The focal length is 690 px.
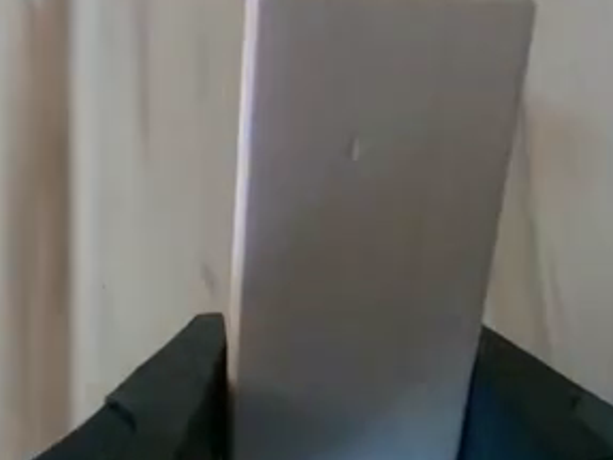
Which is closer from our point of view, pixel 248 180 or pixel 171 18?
pixel 248 180

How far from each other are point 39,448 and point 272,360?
90 mm

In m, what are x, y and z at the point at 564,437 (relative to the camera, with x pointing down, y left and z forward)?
(0.020, -0.025, 0.068)

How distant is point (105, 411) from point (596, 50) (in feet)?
0.408

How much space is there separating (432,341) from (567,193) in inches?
2.96

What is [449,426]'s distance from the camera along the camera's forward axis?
85 millimetres

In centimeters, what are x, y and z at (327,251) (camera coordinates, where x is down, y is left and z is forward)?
(0.2, -0.2, 7.7)

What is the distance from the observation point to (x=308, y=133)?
0.073 metres

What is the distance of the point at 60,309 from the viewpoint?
0.150m

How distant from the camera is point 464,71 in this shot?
0.238ft

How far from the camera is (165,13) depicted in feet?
0.522

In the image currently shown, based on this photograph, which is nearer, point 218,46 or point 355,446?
point 355,446

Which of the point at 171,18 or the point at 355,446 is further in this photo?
the point at 171,18

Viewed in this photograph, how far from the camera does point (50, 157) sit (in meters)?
0.156

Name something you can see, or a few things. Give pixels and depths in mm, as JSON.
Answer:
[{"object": "plain light wood block", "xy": [374, 232], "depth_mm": 77}]

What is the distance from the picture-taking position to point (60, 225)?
15.3 centimetres

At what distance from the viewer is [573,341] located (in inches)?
5.43
